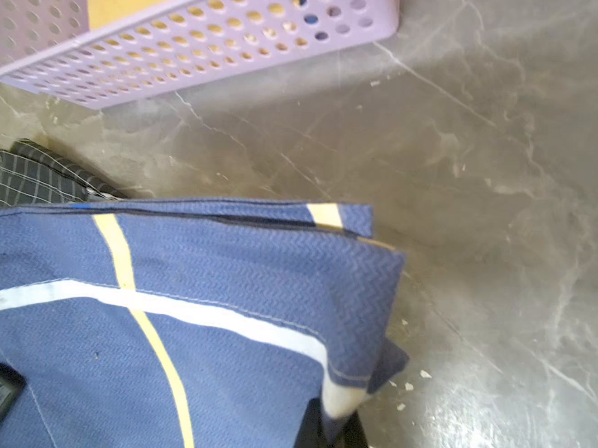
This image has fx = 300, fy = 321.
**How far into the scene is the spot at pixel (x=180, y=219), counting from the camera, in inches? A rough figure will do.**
Looks like 4 inches.

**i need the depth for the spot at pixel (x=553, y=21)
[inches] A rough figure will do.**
I'd estimate 7 inches.

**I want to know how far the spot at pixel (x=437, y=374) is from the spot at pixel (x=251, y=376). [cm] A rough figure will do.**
Around 13 centimeters, point to point.

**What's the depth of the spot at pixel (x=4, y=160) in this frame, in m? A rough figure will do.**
That's 0.36 meters.

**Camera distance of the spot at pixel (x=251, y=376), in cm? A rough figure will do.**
Somewhere near 11 centimeters.

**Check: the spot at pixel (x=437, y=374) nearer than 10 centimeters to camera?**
No.

